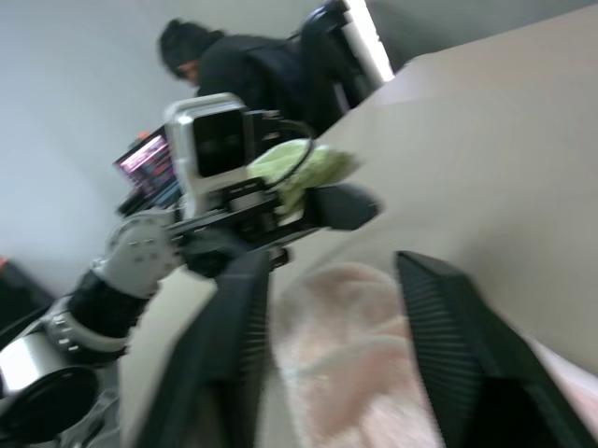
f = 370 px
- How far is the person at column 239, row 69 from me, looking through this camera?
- 882mm.
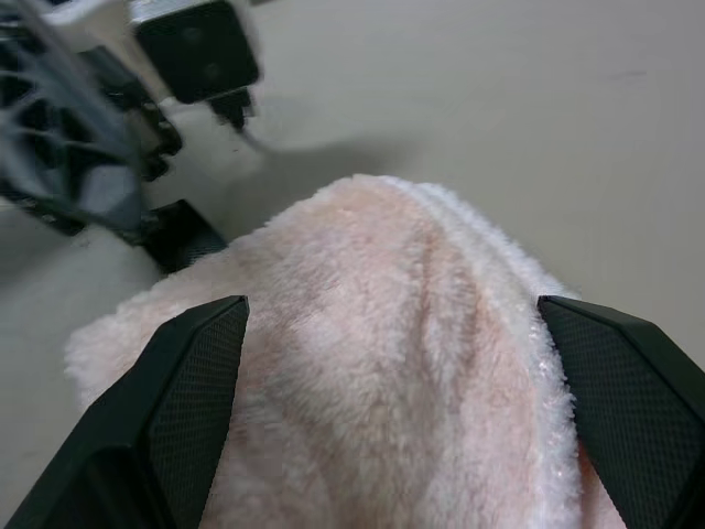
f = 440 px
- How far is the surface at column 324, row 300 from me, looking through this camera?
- 110mm.
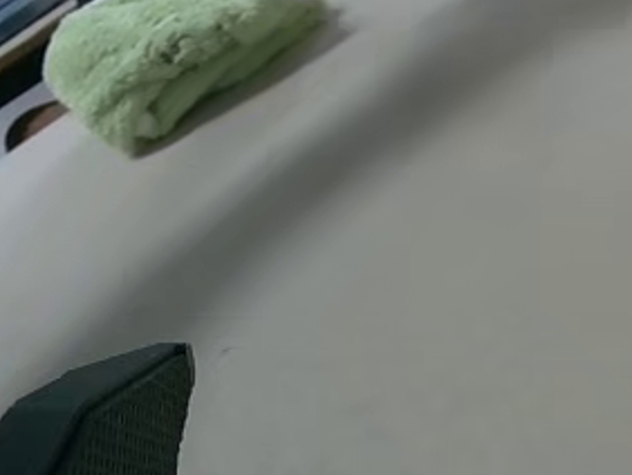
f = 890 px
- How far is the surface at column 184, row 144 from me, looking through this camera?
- 494mm.
